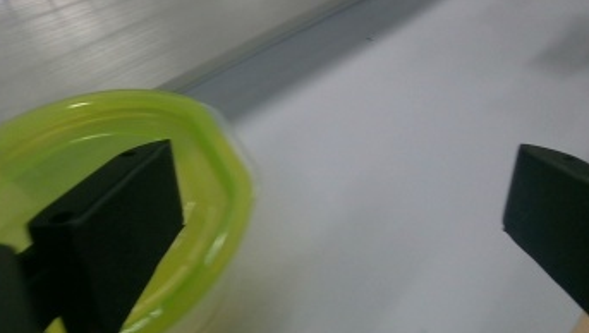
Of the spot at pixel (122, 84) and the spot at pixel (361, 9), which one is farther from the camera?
The spot at pixel (361, 9)
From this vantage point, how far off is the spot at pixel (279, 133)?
224 millimetres
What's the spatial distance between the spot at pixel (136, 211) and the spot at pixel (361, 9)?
276 millimetres
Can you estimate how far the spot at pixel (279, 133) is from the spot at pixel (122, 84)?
96 millimetres
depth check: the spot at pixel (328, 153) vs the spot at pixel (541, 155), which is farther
The spot at pixel (328, 153)
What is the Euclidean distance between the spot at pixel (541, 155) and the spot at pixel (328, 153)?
140 millimetres
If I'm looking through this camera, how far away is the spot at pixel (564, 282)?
73 millimetres
